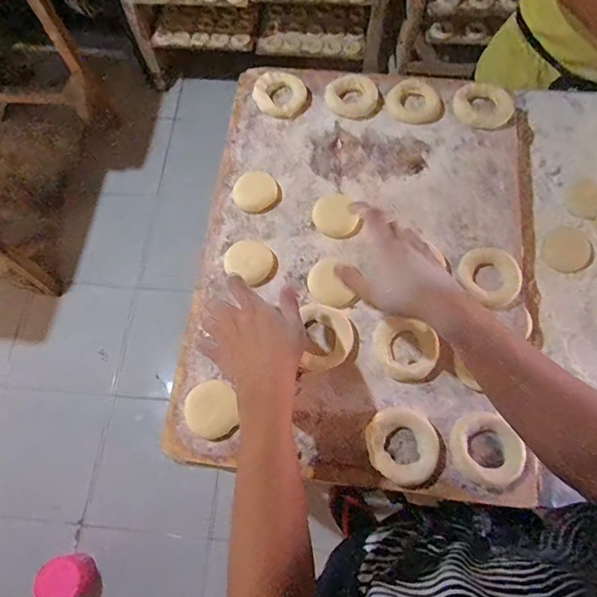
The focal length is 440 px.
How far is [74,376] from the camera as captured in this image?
159.0 centimetres

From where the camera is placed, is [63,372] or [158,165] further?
[158,165]

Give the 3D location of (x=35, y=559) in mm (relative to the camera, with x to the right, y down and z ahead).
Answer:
(-934, 925, 1507)

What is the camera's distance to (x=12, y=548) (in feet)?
4.906

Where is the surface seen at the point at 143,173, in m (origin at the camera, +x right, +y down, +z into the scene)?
(-0.672, -0.542, 1.890)

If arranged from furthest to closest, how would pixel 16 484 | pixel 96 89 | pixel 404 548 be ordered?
pixel 96 89
pixel 16 484
pixel 404 548

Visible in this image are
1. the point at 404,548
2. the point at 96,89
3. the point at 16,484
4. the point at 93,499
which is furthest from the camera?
the point at 96,89

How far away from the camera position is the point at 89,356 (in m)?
1.602

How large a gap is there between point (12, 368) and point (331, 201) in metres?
1.492

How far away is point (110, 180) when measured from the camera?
189.5 cm

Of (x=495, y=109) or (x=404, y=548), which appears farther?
(x=495, y=109)

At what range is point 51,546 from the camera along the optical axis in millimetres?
1548

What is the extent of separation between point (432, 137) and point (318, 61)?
4.448 ft

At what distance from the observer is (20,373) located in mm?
1566

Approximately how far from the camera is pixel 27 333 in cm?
160.2

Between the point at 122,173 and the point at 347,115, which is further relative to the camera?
the point at 122,173

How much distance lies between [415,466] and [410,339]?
14.8 cm

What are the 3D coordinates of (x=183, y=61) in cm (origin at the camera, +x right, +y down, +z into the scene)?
(-48.0, -98.5, 182.9)

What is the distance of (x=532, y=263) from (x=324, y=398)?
0.353 meters

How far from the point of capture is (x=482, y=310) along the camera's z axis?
415 mm

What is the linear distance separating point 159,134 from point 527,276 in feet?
5.779

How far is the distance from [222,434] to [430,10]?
1658 millimetres

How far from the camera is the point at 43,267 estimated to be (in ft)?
5.451
